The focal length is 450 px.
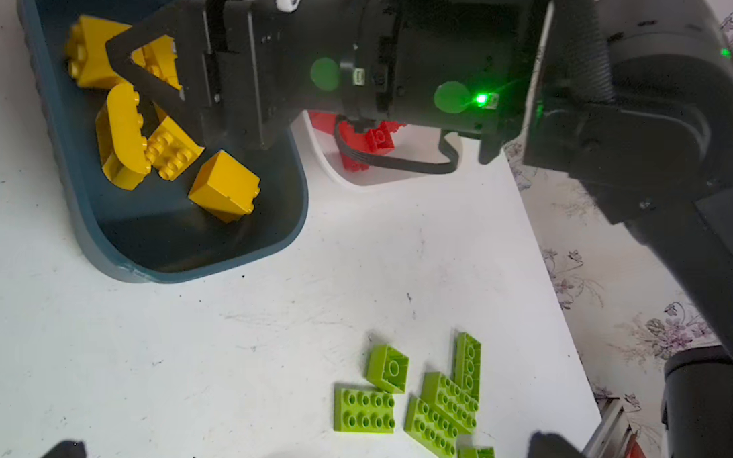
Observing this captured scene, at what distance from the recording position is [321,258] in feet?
1.384

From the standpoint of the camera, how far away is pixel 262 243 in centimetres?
33.3

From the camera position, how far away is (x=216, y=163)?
32.4cm

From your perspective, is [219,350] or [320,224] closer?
[219,350]

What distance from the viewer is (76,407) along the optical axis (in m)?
0.254

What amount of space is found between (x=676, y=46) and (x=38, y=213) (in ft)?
1.079

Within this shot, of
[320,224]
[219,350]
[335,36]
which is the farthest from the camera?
[320,224]

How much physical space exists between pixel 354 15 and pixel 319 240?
0.866 ft

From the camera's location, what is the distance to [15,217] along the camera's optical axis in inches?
9.86

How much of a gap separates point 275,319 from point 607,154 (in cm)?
27.0

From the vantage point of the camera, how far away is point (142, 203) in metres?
0.309

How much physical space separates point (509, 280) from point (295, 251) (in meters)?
0.372

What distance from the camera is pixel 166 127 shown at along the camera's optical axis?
28.4 centimetres

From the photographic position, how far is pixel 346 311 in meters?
0.428

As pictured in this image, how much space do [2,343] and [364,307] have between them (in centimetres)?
29.1

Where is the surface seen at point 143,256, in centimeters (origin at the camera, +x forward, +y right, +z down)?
(30.0, -15.6, 1.8)

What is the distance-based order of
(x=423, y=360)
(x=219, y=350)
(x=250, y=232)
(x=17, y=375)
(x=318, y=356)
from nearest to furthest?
(x=17, y=375) → (x=219, y=350) → (x=250, y=232) → (x=318, y=356) → (x=423, y=360)

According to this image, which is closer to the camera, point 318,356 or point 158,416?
point 158,416

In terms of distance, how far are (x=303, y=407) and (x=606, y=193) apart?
27.1 cm

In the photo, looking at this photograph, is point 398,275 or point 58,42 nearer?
point 58,42

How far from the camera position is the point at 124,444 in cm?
26.7

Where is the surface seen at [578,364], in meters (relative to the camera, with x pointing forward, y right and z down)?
(0.745, 0.316, 0.191)

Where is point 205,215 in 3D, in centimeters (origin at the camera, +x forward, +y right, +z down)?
(34.2, -12.8, -1.0)
